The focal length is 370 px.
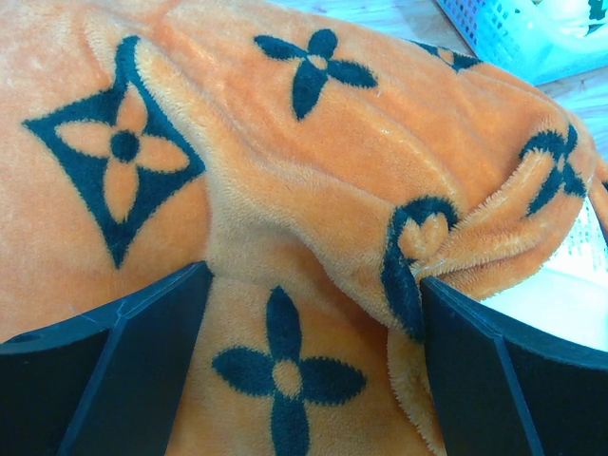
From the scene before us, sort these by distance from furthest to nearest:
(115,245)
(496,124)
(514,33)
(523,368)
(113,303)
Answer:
1. (514,33)
2. (496,124)
3. (115,245)
4. (113,303)
5. (523,368)

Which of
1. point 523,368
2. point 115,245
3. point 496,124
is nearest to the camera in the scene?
point 523,368

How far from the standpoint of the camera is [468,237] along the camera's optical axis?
135 millimetres

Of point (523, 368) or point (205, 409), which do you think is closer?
point (523, 368)

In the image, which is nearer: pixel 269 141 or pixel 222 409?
pixel 222 409

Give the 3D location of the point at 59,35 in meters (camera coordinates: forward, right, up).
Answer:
(0.141, -0.096, 0.075)

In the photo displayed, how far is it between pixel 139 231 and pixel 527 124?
6.47 inches

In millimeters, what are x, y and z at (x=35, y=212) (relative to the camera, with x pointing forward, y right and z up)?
(118, -88, 6)

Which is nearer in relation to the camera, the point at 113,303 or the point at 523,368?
the point at 523,368

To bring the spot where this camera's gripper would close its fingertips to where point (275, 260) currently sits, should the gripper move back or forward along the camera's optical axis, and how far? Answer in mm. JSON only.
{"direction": "back", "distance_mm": 23}

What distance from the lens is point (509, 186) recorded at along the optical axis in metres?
0.145

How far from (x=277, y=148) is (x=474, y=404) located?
0.100 m

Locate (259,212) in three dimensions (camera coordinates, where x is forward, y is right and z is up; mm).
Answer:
(120, -16, 6)

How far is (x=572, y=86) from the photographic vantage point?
46.8cm

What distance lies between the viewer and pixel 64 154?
12.6 cm

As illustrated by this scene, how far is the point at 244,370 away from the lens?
0.386 ft

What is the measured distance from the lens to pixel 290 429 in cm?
11.5

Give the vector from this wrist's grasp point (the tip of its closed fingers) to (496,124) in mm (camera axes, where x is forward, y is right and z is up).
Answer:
(13, 83, 65)

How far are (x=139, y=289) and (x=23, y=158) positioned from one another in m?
0.060

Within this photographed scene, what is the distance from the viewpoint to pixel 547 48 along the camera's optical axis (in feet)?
1.166

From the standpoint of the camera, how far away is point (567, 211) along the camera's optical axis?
149 mm

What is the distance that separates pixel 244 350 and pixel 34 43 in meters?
0.139

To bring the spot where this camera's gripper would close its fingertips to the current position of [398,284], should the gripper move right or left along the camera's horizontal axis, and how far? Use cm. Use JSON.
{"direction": "right", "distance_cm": 2.9}

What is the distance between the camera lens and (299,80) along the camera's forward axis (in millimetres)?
149

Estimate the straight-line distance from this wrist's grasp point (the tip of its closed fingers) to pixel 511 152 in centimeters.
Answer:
10.1

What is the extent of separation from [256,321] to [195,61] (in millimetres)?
104

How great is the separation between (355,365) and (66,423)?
0.084 m
